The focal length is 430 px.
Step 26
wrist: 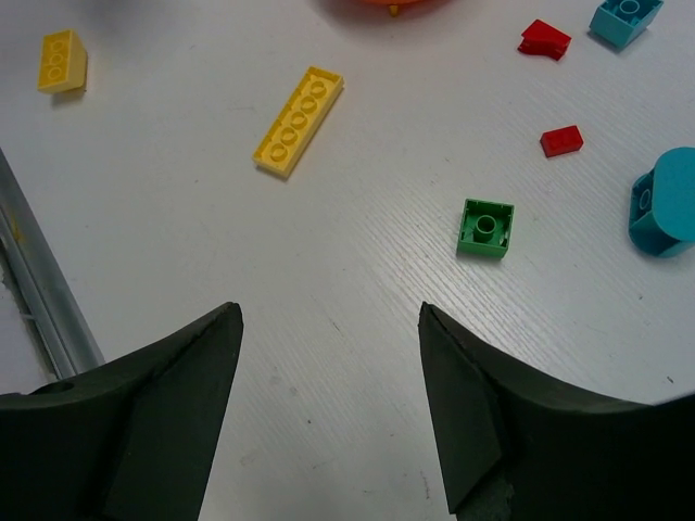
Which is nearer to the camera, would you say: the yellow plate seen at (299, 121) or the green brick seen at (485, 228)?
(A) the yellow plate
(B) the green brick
B
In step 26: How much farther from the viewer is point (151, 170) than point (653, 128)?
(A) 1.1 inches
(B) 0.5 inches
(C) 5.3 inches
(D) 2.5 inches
D
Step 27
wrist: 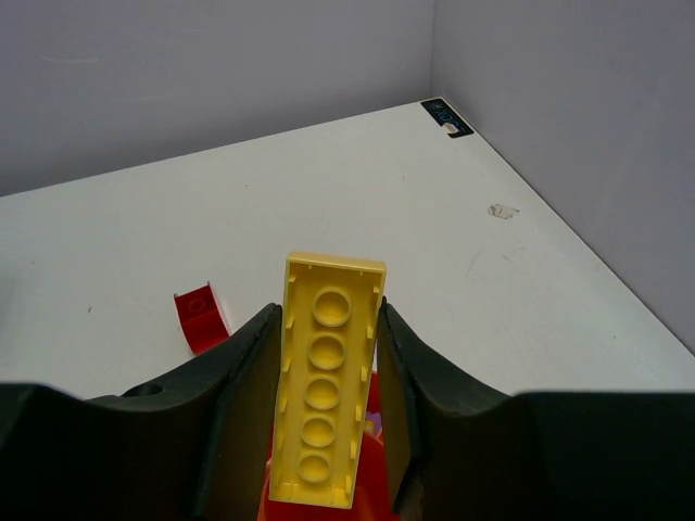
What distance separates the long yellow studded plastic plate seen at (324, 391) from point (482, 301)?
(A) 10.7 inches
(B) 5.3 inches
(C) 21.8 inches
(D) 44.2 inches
A
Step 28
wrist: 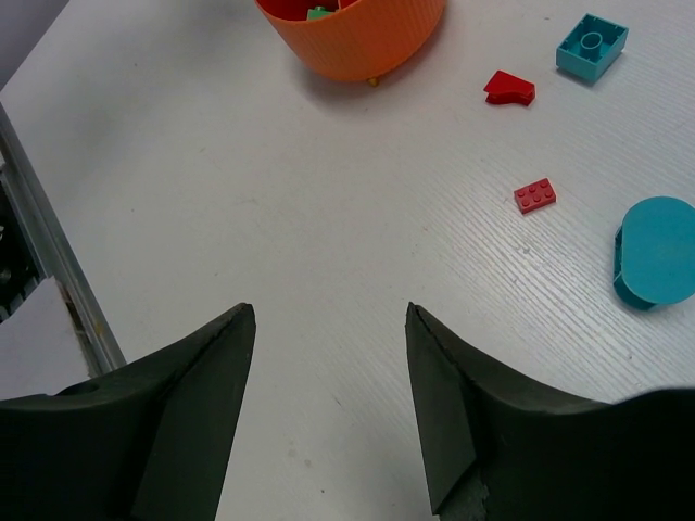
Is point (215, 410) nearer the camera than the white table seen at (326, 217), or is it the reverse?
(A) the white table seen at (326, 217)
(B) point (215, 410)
B
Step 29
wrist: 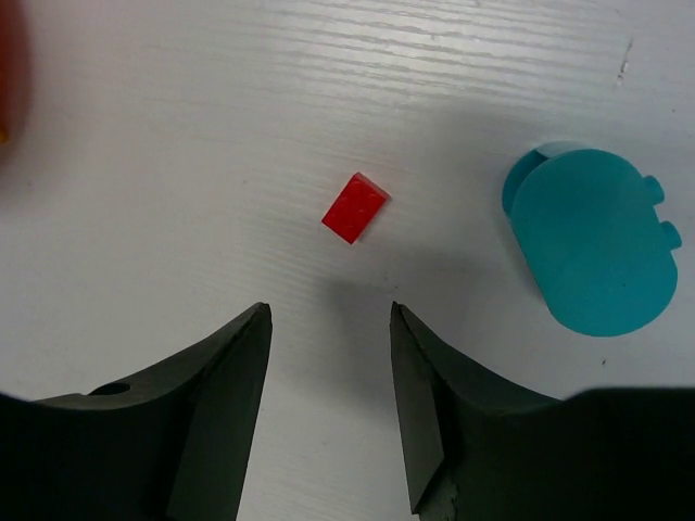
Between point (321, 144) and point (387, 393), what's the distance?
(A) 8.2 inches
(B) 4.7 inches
B
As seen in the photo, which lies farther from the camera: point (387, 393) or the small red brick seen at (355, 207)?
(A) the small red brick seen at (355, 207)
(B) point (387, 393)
B
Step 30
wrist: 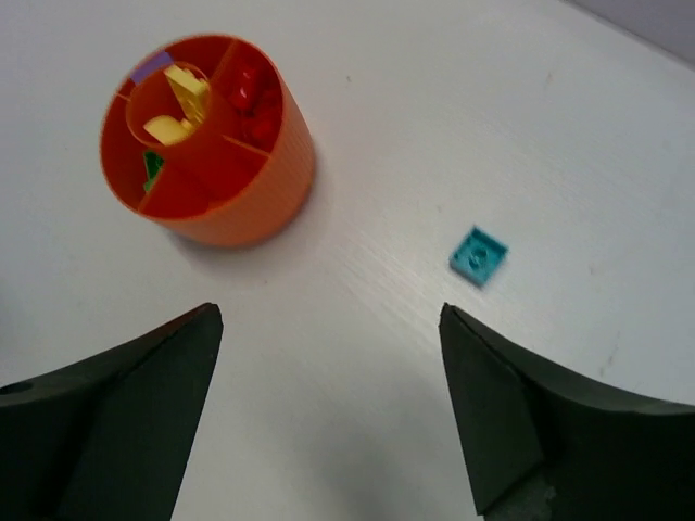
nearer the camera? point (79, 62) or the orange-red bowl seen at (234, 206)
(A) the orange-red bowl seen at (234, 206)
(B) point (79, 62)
A
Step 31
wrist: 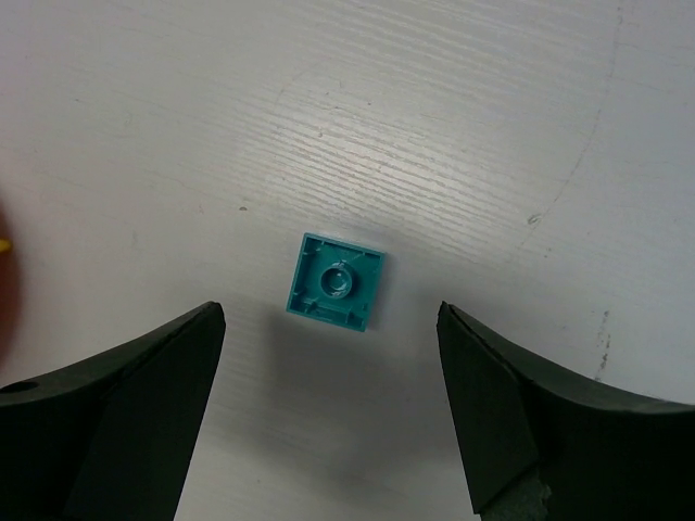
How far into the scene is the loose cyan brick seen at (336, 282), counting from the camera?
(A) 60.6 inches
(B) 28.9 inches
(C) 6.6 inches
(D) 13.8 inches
C
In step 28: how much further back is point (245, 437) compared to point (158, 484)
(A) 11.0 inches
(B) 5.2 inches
A
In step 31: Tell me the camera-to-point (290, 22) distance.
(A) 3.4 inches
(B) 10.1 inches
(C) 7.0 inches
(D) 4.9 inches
C
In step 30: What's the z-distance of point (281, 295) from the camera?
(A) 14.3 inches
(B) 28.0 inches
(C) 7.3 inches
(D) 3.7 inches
A
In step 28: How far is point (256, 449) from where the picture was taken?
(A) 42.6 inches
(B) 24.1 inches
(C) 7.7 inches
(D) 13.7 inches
D
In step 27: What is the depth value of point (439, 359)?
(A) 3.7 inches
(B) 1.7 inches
A
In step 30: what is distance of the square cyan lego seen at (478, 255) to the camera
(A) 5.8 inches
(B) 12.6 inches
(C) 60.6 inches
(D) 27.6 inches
B
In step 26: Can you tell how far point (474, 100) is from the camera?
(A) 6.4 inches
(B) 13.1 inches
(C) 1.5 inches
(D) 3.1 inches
B
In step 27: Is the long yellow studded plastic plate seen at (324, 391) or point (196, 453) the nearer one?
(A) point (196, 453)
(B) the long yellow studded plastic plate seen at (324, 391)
A
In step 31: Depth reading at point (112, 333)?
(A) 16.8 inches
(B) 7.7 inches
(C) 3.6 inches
B
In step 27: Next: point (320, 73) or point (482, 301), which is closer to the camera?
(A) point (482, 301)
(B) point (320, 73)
A
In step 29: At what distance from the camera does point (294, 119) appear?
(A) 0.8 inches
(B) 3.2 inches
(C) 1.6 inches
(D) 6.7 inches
D
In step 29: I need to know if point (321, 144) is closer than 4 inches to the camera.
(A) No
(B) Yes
A
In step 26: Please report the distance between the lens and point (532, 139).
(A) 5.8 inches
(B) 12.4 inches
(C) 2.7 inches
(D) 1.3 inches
B
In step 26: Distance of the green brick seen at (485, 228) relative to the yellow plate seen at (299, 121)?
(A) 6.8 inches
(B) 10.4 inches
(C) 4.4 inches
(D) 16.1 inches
A
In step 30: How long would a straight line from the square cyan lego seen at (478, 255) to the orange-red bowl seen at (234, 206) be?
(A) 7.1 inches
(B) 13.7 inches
A
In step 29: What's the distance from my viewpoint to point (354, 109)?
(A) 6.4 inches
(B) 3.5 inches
A
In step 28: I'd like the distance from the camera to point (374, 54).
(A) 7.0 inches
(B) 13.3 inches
B
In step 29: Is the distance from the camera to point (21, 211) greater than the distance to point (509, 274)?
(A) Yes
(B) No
A
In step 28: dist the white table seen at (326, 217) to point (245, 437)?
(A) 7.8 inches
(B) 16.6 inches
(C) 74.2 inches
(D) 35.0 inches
A
